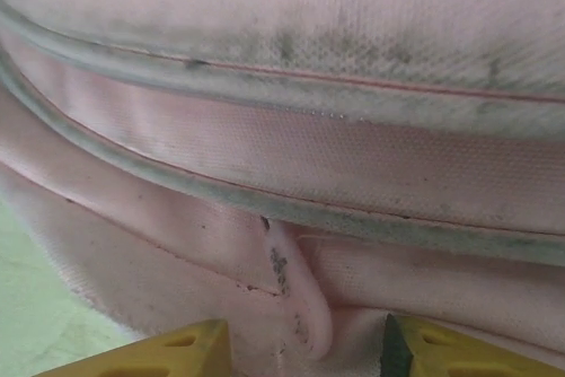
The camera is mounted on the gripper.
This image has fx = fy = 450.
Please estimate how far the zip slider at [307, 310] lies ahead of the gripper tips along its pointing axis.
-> 0.8 centimeters
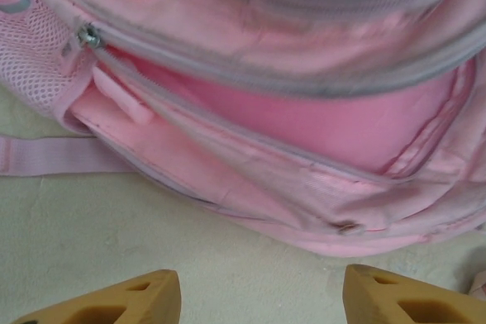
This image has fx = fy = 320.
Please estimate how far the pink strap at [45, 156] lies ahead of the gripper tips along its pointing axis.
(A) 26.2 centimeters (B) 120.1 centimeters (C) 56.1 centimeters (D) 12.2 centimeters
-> D
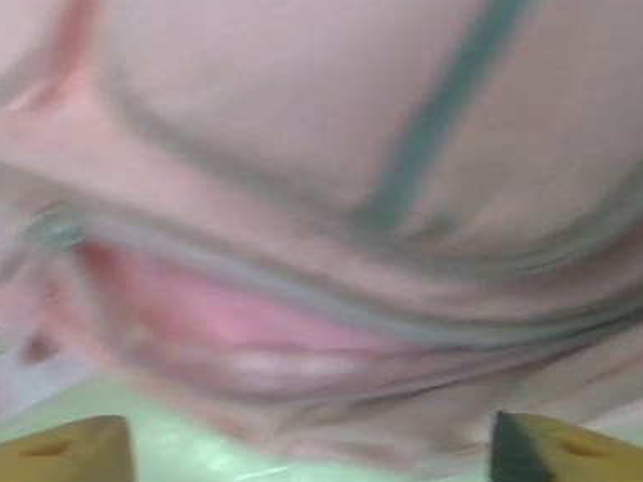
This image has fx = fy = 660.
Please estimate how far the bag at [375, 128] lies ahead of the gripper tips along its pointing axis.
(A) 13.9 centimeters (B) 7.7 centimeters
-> B
